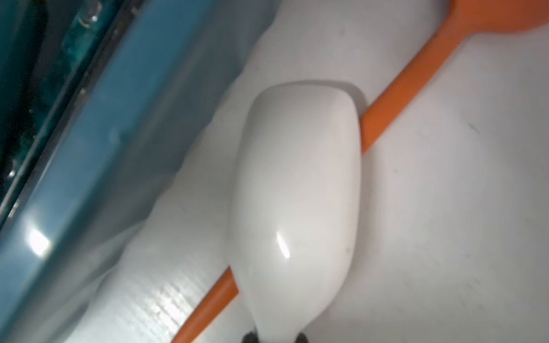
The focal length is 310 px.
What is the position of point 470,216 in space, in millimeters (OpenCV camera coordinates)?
(59, 13, 95)

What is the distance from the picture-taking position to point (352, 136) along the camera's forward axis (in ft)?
0.275

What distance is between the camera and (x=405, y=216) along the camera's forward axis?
0.095 meters

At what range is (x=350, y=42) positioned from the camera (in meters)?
0.093

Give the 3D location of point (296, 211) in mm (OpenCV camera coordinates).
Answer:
(5, 9, 78)

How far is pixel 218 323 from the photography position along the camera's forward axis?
0.096 metres

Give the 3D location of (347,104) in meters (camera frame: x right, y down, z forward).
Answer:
(0.020, -0.017, 0.085)

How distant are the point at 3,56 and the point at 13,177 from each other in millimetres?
29

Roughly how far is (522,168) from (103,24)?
0.410 ft

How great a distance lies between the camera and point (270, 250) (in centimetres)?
7.8

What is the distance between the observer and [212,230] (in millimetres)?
95

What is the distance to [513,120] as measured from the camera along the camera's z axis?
95 millimetres

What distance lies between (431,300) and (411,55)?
6.9 cm

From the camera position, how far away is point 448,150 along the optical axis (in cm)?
9.5

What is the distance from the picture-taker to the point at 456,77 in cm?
9.4

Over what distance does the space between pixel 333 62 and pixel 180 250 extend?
7.1 centimetres

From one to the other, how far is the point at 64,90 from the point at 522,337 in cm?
14.7

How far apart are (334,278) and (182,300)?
4.8 cm
